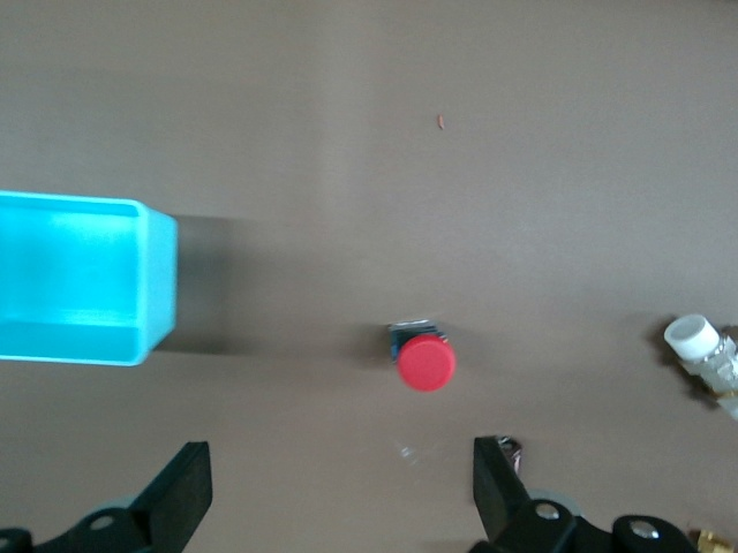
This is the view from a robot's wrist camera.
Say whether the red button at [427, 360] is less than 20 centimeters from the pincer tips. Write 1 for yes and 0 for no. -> 1
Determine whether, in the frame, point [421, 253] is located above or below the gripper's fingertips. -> above
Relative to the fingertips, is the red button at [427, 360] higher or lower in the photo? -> higher
